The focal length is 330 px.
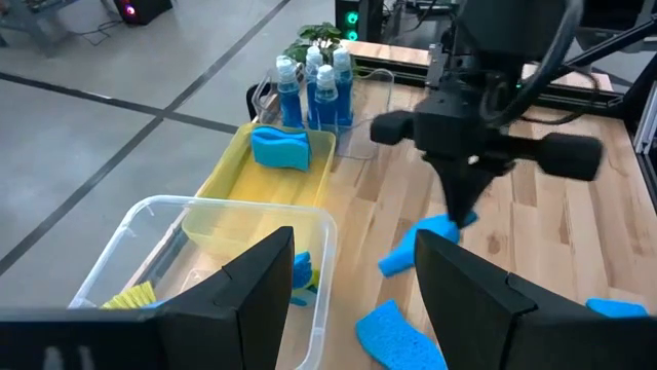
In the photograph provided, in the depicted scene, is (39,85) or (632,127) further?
(39,85)

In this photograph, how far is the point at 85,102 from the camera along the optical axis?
2301 millimetres

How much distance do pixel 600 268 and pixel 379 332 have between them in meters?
0.349

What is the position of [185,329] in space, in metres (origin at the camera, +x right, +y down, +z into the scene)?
(-0.018, 0.017, 0.040)

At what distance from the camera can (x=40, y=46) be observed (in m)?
2.747

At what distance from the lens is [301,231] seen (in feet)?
1.433

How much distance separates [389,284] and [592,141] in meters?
0.321

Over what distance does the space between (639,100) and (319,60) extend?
645 millimetres

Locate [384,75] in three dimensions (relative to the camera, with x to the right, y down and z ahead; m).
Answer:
(0.135, -0.281, 0.835)

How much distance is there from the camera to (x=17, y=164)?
189.7cm

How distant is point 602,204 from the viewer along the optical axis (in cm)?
56.4

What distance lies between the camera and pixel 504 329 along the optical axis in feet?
0.202

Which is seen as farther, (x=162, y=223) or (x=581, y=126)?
(x=581, y=126)

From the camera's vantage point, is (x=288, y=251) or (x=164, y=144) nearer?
(x=288, y=251)

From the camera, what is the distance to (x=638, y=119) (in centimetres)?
67.5

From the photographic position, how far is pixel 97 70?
2.582m

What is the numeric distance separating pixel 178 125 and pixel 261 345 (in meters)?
2.271

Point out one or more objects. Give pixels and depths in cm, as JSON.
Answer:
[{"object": "yellow bin", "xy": [269, 175], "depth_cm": 63.8}]
